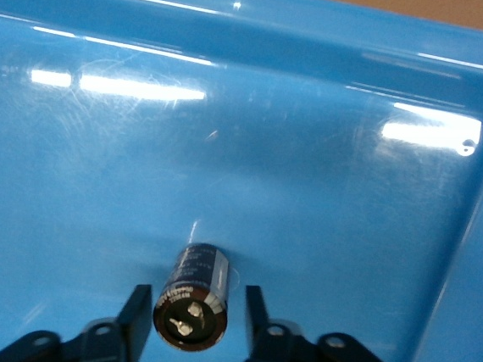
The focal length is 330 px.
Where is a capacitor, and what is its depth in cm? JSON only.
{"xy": [190, 312], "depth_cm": 13.1}
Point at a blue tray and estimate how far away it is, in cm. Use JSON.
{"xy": [129, 123], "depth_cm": 16.1}
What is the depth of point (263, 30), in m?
0.129
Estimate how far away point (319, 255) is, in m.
0.172
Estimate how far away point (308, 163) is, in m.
0.161
